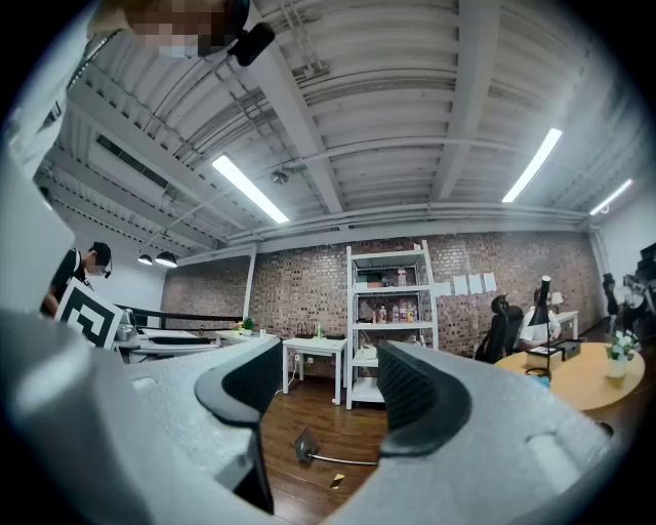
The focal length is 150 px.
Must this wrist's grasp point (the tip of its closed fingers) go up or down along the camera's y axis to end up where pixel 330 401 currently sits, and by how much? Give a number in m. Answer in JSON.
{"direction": "down", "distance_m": 1.637}

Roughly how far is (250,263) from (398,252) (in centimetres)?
292.7

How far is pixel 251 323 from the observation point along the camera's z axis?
2.029 metres

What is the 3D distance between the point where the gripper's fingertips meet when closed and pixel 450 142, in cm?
184.2

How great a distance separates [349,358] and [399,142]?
89.74 inches

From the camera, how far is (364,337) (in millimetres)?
2133

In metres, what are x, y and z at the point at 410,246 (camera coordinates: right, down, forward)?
(1.332, -0.299, 2.339)

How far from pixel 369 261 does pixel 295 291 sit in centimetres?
138.5

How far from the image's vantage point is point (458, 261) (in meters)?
2.024

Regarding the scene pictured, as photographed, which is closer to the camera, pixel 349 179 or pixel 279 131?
pixel 279 131

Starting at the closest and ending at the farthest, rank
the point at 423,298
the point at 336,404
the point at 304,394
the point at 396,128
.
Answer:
the point at 396,128
the point at 336,404
the point at 304,394
the point at 423,298

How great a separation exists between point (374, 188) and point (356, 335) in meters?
2.248

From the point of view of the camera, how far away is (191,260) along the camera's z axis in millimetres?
3981

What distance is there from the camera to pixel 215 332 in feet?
6.376

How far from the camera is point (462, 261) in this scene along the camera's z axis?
200.2cm

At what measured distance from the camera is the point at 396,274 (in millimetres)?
2277

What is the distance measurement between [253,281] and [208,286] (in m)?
1.642

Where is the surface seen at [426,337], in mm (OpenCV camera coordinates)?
(1406, 1044, 1880)

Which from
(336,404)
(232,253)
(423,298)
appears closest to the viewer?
(336,404)

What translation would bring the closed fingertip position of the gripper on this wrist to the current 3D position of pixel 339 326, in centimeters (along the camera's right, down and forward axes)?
(18.0, 90.1, 219.0)

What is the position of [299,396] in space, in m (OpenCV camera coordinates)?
(-0.376, 1.716, 1.648)

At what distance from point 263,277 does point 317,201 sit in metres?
1.787

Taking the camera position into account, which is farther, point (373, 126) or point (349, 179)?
point (349, 179)

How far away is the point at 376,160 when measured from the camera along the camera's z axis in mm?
1717

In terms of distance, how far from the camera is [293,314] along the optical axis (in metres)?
2.567

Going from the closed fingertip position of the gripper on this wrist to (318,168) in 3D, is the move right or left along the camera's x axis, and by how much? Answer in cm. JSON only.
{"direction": "left", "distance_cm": 10.5}

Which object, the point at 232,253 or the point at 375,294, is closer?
the point at 375,294
